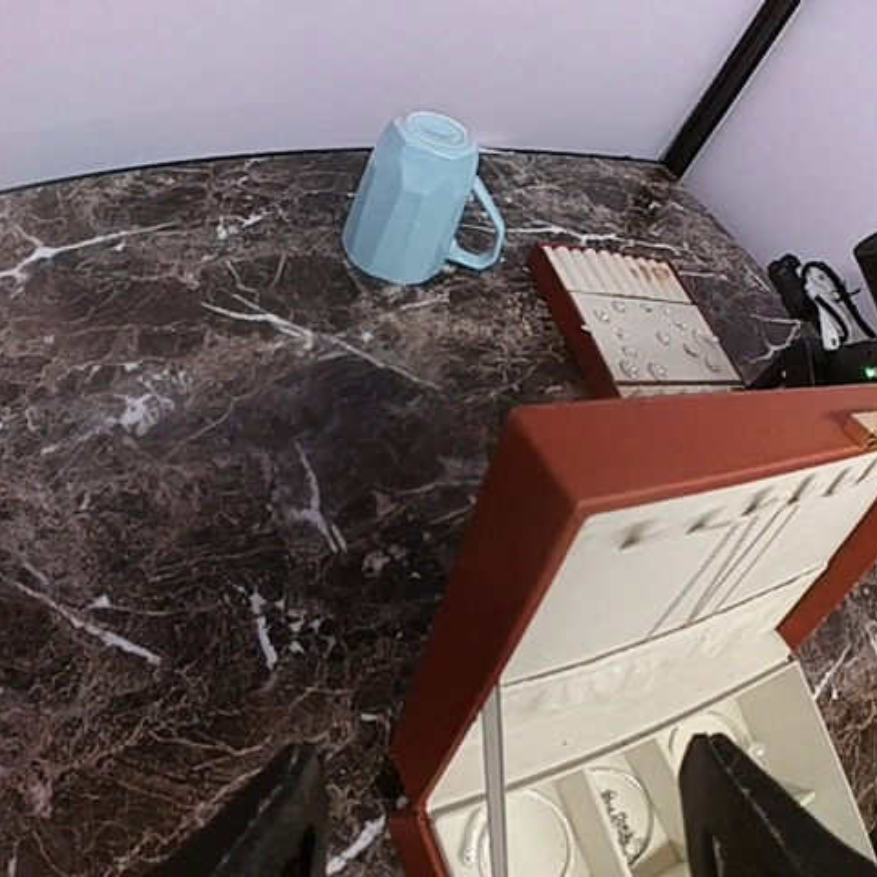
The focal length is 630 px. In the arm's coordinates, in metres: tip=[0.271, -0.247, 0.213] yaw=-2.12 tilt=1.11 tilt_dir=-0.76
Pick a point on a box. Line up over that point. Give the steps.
Box: at (660, 547)
Spot straight below the gripper: (330, 816)
Gap right in the picture: about 0.063 m
Gap up in the picture: about 0.069 m
Picture right, in the arm's axes = (cos(yaw), sin(yaw)) = (cos(-2.12), sin(-2.12)) = (-0.522, -0.853)
Picture up, in the arm's axes = (-sin(yaw), cos(yaw)) = (0.853, -0.522)
Move = gap right * picture right + gap up * picture up = 0.063 * (-0.522, -0.853) + 0.069 * (0.853, -0.522) = (0.026, -0.090) m
New position = tip + move = (0.271, -0.247) + (0.026, -0.090) = (0.297, -0.337) m
Length of the move = sqrt(0.026^2 + (-0.090)^2) = 0.094 m
Lined up before moving (within 0.02 m)? 0.094 >= 0.02, so no
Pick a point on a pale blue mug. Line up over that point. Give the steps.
Pale blue mug: at (417, 187)
Spot straight below the gripper: (330, 816)
Gap right in the picture: about -0.008 m, ignoring height (the point only appears right of the landing spot because of the viewpoint)
Gap up in the picture: about 0.355 m
Picture right, in the arm's axes = (cos(yaw), sin(yaw)) = (cos(-2.12), sin(-2.12)) = (-0.522, -0.853)
Picture up, in the arm's axes = (-sin(yaw), cos(yaw)) = (0.853, -0.522)
Move = gap right * picture right + gap up * picture up = -0.008 * (-0.522, -0.853) + 0.355 * (0.853, -0.522) = (0.307, -0.178) m
New position = tip + move = (0.271, -0.247) + (0.307, -0.178) = (0.578, -0.425) m
Length of the move = sqrt(0.307^2 + (-0.178)^2) = 0.355 m
Lined up before moving (within 0.02 m)? 0.355 >= 0.02, so no
